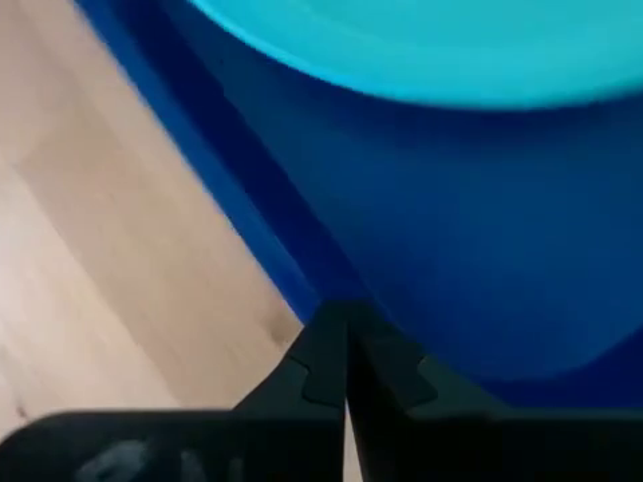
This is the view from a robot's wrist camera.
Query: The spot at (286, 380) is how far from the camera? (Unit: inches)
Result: 2.5 in
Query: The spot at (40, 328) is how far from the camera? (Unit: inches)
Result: 7.2 in
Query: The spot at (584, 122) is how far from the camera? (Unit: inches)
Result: 5.5 in
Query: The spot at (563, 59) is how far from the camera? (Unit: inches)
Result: 5.0 in
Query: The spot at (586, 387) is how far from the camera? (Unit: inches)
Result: 5.5 in
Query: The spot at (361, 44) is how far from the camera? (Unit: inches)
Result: 5.7 in
